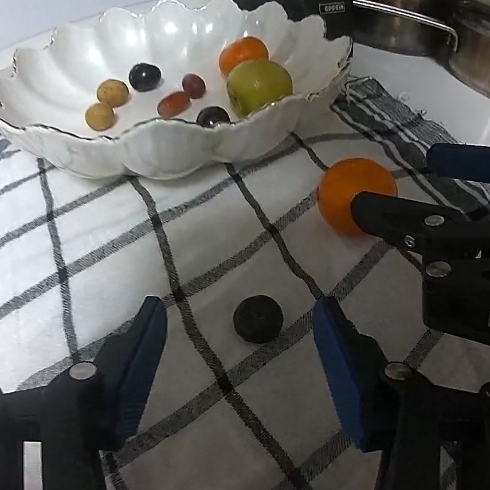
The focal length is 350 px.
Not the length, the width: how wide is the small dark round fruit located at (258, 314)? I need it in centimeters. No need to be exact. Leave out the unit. 2
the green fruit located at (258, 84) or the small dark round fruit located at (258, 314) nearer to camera small dark round fruit
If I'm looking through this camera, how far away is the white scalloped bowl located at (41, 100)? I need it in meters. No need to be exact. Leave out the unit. 0.26
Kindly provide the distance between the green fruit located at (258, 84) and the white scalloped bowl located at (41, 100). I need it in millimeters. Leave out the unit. 187
